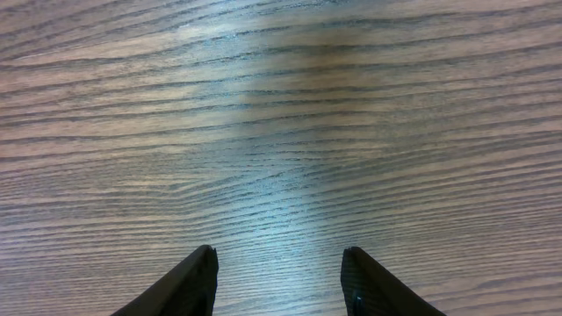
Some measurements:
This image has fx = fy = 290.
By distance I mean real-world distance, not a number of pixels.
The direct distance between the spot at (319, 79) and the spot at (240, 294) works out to 14 centimeters.
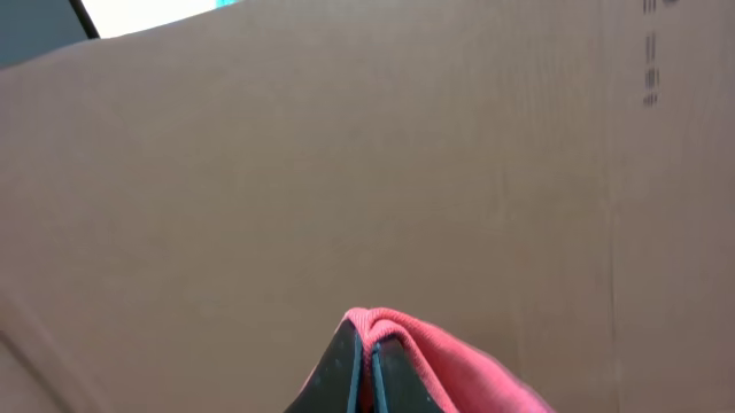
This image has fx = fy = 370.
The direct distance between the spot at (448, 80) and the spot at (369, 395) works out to 38 centimeters.
